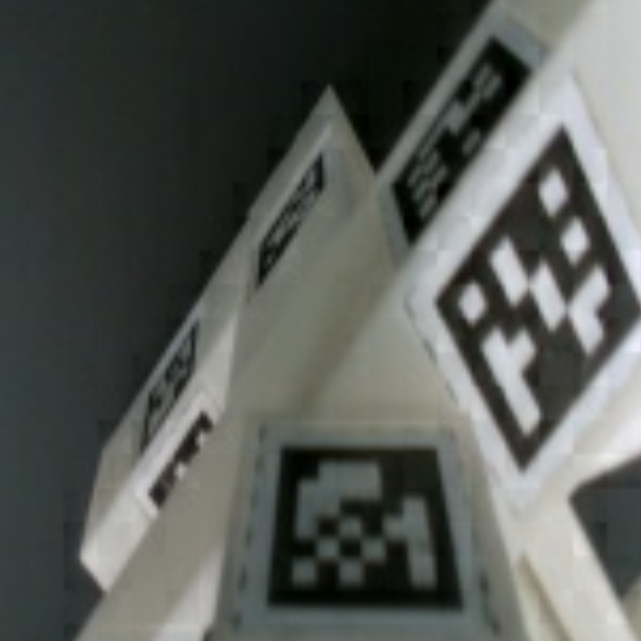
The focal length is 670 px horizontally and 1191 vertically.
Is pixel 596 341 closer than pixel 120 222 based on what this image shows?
Yes

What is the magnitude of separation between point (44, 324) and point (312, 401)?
0.113 metres

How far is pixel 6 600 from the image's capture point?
205 mm

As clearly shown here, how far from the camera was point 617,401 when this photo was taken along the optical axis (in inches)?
4.02

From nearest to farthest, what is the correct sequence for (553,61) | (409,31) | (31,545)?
(553,61)
(409,31)
(31,545)

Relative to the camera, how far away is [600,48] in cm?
9.3

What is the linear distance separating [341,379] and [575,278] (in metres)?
0.035

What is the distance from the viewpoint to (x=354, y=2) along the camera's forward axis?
17.5 centimetres

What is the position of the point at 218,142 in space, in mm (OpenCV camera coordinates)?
(-27, -27, 180)

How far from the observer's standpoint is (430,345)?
10.0 centimetres

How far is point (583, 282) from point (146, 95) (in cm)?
11.9

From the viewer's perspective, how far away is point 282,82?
178mm

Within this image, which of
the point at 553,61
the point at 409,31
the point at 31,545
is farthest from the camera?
the point at 31,545

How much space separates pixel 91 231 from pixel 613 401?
0.136 meters

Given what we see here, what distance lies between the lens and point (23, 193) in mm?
180

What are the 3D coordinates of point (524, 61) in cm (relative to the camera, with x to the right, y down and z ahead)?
(3.0, -2.1, 10.0)

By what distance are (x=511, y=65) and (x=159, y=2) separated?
10.2 cm

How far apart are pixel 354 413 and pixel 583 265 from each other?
0.116 feet

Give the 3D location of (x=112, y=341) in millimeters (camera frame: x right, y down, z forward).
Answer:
(-59, 3, 190)

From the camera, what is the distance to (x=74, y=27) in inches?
6.81

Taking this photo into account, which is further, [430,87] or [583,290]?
[430,87]

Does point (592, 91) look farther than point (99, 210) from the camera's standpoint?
No

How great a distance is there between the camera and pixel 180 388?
16.5 cm
